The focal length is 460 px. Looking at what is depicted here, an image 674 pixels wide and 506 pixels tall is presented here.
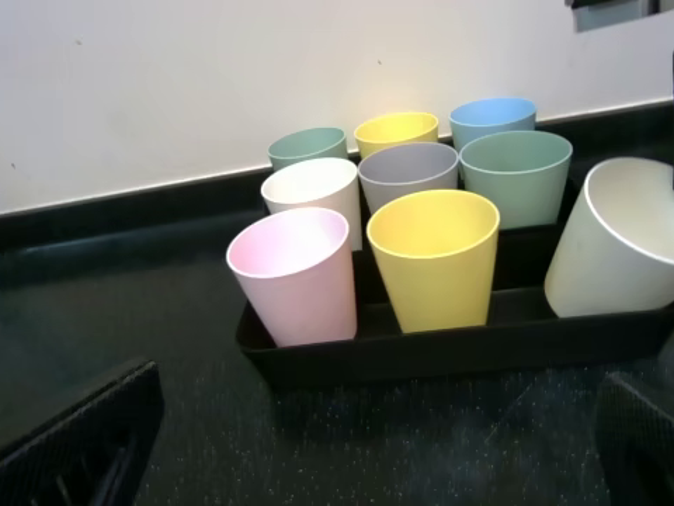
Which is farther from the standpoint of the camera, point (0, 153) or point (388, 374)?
point (0, 153)

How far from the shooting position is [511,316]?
0.308 m

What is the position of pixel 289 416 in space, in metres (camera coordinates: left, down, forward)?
(0.029, 0.102, 0.284)

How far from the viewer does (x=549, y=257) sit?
31.6 cm

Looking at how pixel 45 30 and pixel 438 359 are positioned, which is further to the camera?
pixel 45 30

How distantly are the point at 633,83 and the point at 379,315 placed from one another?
37.4cm

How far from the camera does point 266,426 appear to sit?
28.2 cm

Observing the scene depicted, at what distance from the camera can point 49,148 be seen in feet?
1.796

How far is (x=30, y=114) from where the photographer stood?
526 mm

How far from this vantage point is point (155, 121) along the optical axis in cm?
52.4

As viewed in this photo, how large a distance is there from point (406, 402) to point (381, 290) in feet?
0.322

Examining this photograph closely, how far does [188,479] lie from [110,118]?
42.3 centimetres

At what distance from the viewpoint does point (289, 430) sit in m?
0.274

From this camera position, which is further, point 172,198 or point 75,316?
point 172,198

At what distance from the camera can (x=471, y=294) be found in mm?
259

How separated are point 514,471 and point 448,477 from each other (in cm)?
3.3

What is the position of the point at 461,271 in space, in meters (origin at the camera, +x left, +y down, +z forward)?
(-0.068, 0.010, 0.245)
